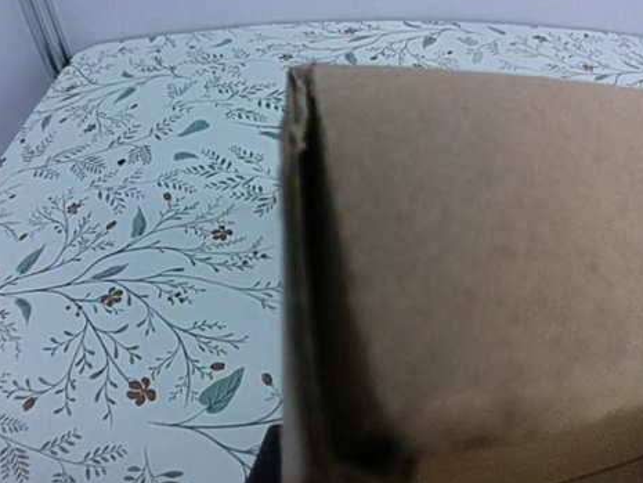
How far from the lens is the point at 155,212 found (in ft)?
1.144

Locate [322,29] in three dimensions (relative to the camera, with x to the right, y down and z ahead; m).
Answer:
(0.003, -0.251, 0.522)

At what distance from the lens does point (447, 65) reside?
46.3 cm

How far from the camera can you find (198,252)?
323 millimetres

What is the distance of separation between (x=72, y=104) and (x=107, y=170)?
0.478 ft

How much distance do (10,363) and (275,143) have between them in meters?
0.272

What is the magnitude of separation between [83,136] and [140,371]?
10.59 inches

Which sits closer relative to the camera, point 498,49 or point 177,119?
point 177,119

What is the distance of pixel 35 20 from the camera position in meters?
0.497

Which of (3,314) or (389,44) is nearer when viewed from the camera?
(3,314)

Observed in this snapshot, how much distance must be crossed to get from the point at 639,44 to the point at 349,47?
0.404 metres

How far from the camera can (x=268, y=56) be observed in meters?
0.490

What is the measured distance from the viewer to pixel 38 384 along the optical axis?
0.259 metres

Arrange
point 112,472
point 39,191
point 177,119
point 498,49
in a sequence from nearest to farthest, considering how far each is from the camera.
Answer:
point 112,472, point 39,191, point 177,119, point 498,49

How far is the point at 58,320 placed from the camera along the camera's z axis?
0.951 feet

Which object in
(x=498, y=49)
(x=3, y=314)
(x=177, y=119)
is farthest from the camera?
(x=498, y=49)

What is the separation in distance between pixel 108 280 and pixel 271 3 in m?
0.395

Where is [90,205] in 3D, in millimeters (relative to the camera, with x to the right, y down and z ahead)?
(-191, -27, 358)

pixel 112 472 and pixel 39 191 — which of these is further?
pixel 39 191

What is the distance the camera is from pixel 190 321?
289mm

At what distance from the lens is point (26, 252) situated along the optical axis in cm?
32.8

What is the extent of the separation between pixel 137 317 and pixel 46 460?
11.1cm

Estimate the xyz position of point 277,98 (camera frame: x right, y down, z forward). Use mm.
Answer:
(-42, -136, 436)
